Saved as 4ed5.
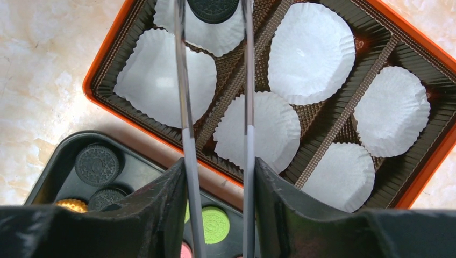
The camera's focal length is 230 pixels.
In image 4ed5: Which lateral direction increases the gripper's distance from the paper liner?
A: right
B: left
B
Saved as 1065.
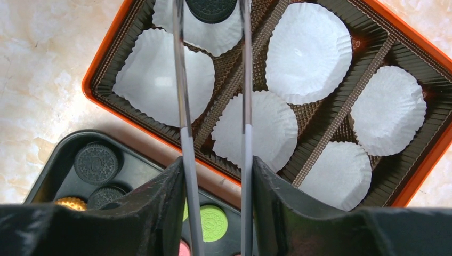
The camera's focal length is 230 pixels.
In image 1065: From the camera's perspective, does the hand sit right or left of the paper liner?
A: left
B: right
A
